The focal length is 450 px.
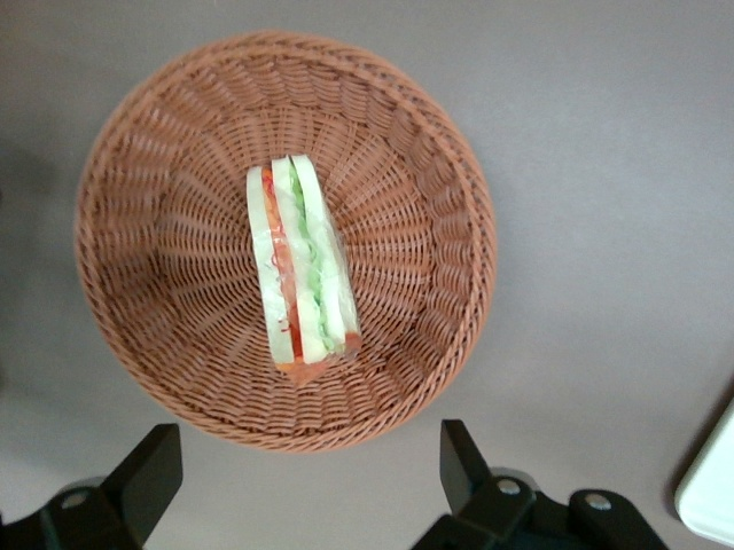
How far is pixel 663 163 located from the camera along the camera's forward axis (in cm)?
33.5

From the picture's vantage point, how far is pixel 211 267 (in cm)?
35.0

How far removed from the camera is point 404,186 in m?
0.331

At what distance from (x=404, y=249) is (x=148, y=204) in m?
0.198

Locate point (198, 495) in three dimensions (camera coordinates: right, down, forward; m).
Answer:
(-0.163, 0.204, 0.421)

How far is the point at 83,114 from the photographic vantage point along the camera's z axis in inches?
13.54

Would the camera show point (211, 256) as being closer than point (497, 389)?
Yes

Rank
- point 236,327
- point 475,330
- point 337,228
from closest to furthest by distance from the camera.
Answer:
point 475,330
point 337,228
point 236,327

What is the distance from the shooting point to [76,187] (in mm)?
357

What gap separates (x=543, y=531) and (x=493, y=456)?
32.6cm

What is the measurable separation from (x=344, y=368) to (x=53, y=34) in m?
0.336

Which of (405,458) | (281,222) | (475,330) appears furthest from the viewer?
(405,458)

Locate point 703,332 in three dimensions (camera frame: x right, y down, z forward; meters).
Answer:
(0.275, 0.043, 0.365)

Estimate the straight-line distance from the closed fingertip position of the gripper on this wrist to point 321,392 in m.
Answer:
0.204

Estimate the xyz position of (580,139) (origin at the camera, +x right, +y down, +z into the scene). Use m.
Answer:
(0.159, -0.107, 0.334)

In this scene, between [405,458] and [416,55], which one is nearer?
[416,55]

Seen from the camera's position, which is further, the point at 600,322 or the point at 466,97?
the point at 600,322

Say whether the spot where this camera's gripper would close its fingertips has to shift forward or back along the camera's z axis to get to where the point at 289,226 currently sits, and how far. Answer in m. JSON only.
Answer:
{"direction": "forward", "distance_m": 0.115}

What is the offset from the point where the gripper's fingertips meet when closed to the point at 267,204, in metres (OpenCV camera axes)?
(-0.054, -0.102, 0.123)

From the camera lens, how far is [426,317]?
1.143 ft

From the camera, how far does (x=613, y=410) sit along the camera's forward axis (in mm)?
384

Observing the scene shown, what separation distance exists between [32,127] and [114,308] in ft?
0.531

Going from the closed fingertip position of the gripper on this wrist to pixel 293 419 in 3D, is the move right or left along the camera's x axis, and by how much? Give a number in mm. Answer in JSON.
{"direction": "left", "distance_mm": 49}

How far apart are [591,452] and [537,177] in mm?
248

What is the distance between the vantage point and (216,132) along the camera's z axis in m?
0.325

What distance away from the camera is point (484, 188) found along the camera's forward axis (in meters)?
0.286

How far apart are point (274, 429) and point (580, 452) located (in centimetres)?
27.0
